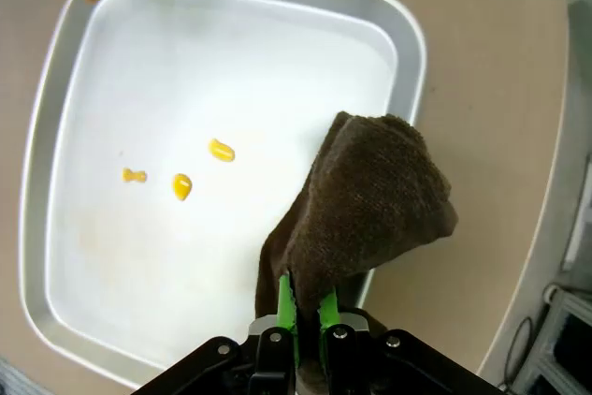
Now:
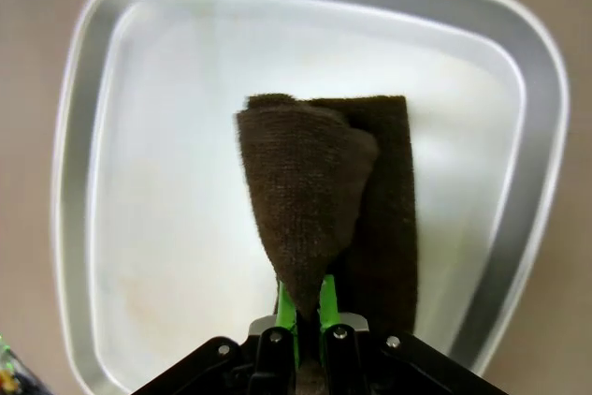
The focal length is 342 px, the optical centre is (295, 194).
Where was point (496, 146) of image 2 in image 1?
[373, 97]
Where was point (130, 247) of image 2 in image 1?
[90, 186]
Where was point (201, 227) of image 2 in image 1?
[152, 163]
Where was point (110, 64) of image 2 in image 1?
[87, 37]
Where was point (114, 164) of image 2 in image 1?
[82, 117]
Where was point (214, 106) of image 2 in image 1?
[169, 69]
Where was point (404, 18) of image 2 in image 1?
[310, 10]
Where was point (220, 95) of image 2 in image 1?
[174, 61]
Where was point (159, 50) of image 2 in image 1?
[129, 28]
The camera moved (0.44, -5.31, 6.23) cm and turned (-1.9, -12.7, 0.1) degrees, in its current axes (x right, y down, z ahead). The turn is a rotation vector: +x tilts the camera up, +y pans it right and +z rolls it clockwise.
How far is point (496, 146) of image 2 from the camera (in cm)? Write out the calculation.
In image 1: (373, 97)
Lens distortion: too large to triangulate
Estimated depth: about 15.2 cm
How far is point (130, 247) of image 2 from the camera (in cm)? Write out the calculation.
In image 1: (90, 186)
Lens distortion: too large to triangulate
Estimated depth: about 22.3 cm
